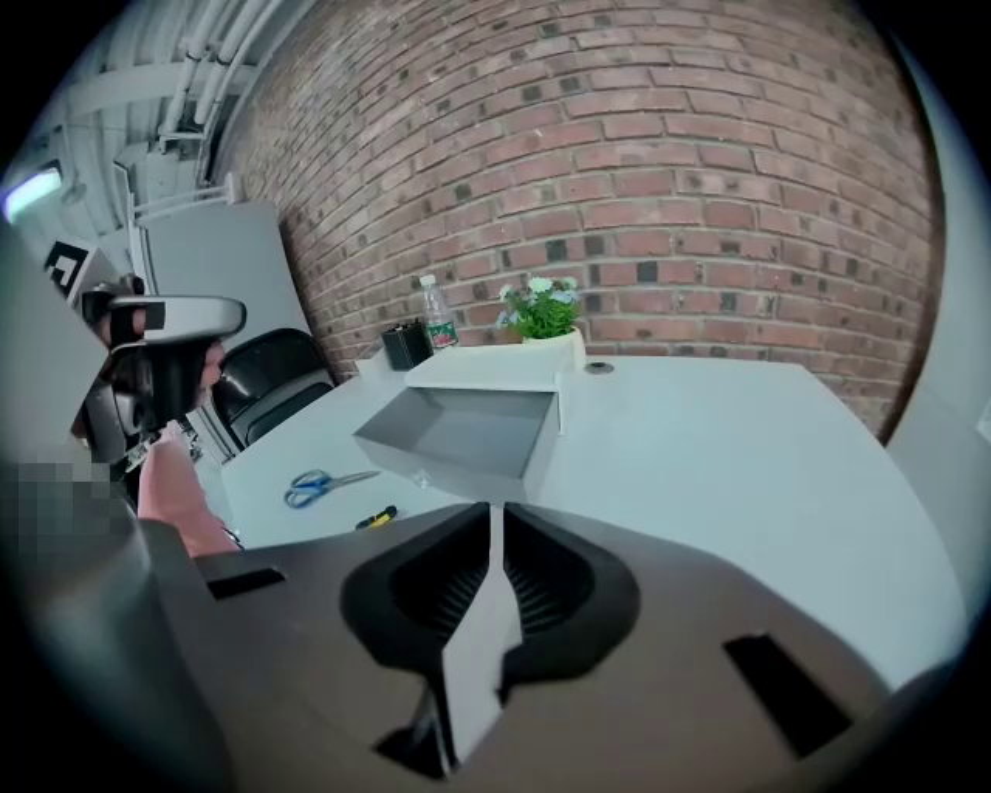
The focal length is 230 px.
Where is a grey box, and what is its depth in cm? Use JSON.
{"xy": [476, 445], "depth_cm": 29.3}
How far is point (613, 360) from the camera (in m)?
0.452
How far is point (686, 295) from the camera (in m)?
0.368
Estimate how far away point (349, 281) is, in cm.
67.5
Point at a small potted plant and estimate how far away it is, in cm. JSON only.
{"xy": [542, 312], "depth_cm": 39.0}
